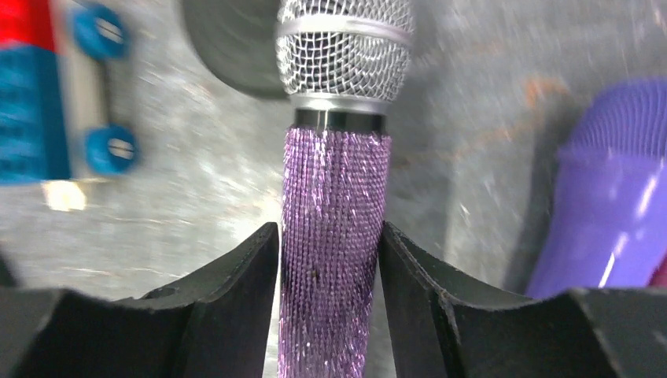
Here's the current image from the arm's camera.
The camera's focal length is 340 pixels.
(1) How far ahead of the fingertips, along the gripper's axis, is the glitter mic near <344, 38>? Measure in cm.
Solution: 2.1 centimetres
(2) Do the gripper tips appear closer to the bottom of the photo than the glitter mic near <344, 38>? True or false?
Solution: True
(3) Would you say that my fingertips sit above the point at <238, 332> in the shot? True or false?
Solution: True
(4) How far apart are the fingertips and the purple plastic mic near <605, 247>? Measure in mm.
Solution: 104 millimetres
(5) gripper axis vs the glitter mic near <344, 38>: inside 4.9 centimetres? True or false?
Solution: False
